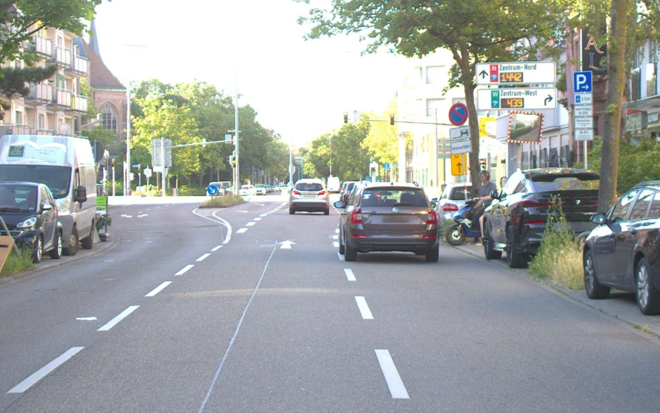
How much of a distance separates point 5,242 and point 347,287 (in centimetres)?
660

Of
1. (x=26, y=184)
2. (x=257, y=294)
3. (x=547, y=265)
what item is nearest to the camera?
(x=257, y=294)

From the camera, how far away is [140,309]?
58.9 ft

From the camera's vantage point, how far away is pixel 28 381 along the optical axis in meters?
11.7

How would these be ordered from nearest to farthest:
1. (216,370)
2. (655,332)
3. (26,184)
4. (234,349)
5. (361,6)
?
(216,370) < (234,349) < (655,332) < (26,184) < (361,6)

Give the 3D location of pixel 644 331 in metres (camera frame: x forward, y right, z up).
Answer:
(15.68, 3.27, -1.29)

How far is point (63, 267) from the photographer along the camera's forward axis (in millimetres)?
28178

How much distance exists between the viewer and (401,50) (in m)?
40.5

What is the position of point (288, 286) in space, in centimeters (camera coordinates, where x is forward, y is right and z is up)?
(2119, -59, -112)

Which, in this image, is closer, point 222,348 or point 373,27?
point 222,348

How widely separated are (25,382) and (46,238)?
56.5 ft

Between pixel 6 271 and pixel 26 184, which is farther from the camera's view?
pixel 26 184

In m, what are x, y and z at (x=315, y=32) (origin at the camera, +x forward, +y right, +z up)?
(38.16, -0.36, 4.41)

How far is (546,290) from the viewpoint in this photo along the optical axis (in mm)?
20944

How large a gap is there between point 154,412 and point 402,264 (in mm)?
17503

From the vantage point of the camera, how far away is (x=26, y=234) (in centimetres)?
2846

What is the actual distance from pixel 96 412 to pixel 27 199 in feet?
68.9

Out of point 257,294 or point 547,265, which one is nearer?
point 257,294

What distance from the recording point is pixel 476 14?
33842mm

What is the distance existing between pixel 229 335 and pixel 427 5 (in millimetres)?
20665

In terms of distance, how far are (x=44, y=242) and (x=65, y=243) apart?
150cm

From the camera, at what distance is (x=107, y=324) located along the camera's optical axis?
53.5ft

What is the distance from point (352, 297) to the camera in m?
19.6
